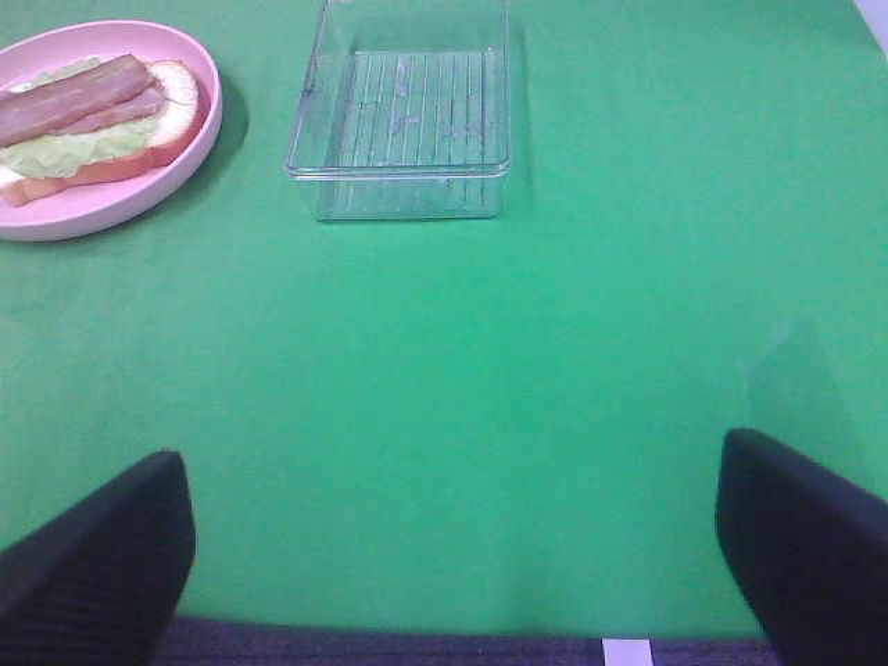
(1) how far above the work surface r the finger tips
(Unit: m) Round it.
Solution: 0.21 metres
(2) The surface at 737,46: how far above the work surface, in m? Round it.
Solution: 0.00 metres
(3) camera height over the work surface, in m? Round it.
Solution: 0.33 metres
